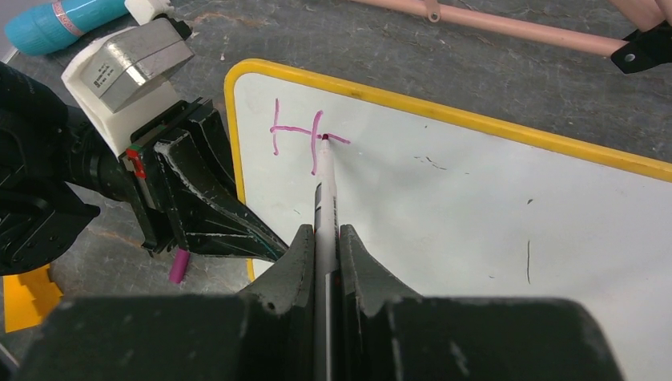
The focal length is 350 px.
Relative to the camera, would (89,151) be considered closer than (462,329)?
No

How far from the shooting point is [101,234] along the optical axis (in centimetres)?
36.0

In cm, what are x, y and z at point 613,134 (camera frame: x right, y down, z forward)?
(25.0, -5.1, 31.2)

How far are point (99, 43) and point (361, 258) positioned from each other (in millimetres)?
155

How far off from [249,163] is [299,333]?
0.158 meters

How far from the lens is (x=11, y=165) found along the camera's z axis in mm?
206

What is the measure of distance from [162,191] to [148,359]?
0.676 feet

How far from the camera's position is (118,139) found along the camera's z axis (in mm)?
191

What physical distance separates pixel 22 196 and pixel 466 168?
10.71 inches

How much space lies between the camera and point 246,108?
0.614 ft

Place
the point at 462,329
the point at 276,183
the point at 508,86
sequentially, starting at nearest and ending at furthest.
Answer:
the point at 462,329, the point at 276,183, the point at 508,86

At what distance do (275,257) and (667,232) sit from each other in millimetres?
218

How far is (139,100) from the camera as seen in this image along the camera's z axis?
0.197m

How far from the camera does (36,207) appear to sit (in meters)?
0.230

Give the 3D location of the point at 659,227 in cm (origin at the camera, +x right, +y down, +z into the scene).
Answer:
(14.0, 1.6, 14.9)

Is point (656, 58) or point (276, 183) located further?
point (656, 58)

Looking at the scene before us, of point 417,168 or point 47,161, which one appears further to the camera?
point 47,161

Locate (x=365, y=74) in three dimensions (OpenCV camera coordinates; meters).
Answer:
(0.030, -0.118, 0.355)

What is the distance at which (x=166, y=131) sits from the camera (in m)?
0.204

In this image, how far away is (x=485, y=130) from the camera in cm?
14.9

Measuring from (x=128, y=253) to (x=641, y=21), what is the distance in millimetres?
478

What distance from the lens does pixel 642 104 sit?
1.026ft

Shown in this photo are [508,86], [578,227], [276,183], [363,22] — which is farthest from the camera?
[363,22]
